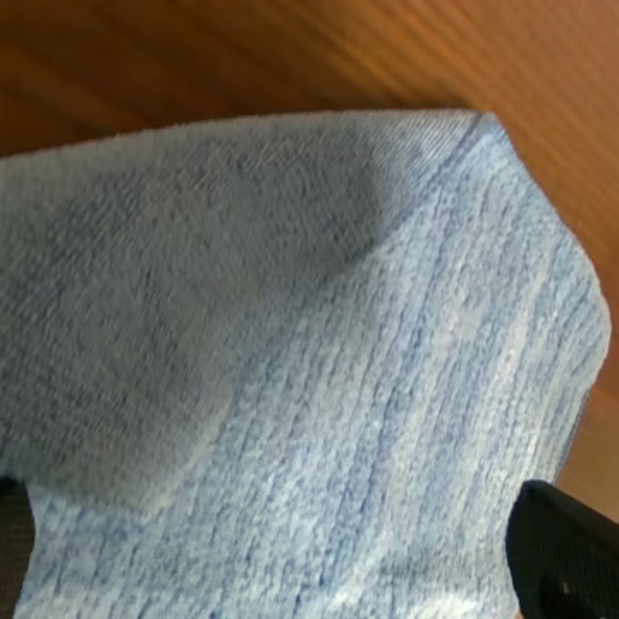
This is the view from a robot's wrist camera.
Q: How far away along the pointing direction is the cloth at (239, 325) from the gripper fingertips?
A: around 4.5 cm
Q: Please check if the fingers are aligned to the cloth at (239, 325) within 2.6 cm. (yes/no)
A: yes
